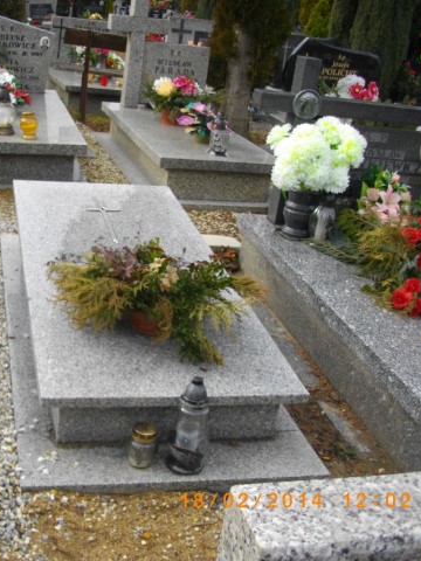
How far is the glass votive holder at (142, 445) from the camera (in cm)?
205.2
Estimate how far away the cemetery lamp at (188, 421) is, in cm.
203.0
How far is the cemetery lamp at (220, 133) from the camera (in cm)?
470.8
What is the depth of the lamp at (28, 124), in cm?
457.7
